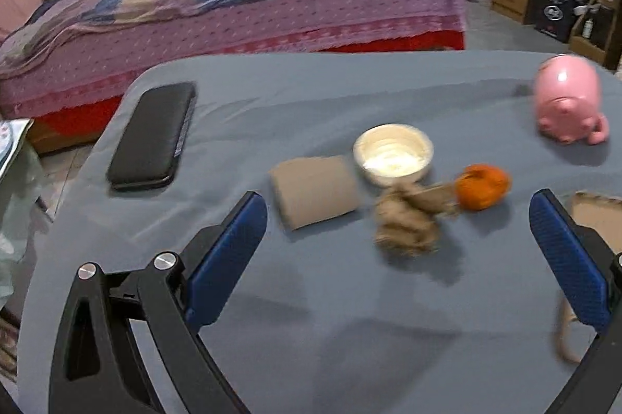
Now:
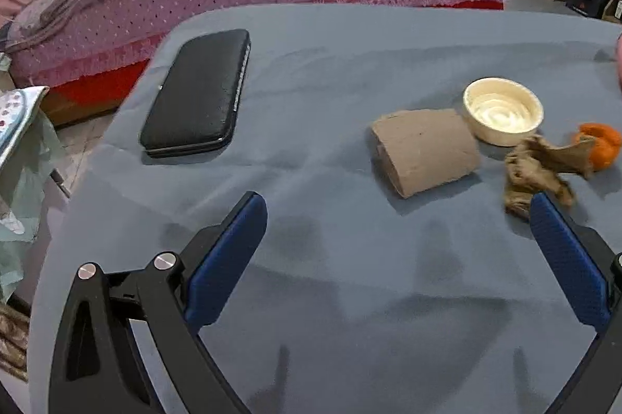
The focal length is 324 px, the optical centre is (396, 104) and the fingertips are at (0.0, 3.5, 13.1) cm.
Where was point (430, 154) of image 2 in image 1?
[315, 195]
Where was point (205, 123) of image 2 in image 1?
[155, 165]
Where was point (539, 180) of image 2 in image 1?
[402, 220]
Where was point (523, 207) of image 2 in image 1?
[386, 242]
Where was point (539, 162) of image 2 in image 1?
[407, 203]
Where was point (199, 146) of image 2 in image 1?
[149, 183]
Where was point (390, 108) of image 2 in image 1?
[293, 154]
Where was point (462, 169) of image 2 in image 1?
[344, 207]
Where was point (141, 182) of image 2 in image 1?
[107, 212]
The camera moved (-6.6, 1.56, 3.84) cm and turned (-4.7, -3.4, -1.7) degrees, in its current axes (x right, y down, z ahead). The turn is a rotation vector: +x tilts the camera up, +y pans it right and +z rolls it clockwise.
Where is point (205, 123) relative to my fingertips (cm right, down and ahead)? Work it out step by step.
In image 1: (155, 165)
Lens distortion: too large to triangulate
Depth ≈ 20.2 cm
Right of the camera ≈ -13.6 cm
Down from the camera ≈ 1.4 cm
Offset = (right, down, depth) − fingertips = (-13.6, 1.4, 20.2) − (0.0, 3.5, 13.1) = (-13.6, -2.1, 7.1) cm
Between the fingers? no
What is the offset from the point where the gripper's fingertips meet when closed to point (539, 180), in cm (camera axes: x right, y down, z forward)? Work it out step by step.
In image 1: (402, 220)
Lens distortion: too large to triangulate
Depth ≈ 16.6 cm
Right of the camera ≈ 8.1 cm
Down from the camera ≈ 4.3 cm
Offset = (right, down, depth) − fingertips = (8.1, 4.3, 16.6) − (0.0, 3.5, 13.1) = (8.1, 0.8, 3.5) cm
Between the fingers? no
